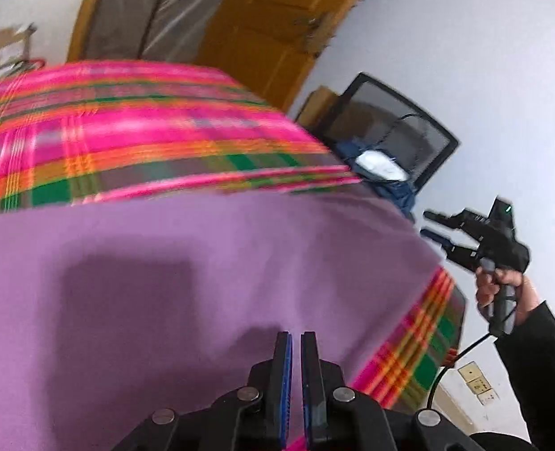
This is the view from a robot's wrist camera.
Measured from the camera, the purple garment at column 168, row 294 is 5.1 inches away.
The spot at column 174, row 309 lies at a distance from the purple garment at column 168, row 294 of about 0.3 inches.
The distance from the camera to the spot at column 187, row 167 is 9.8 inches.
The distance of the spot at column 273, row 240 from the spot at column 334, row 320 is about 2.8 inches.
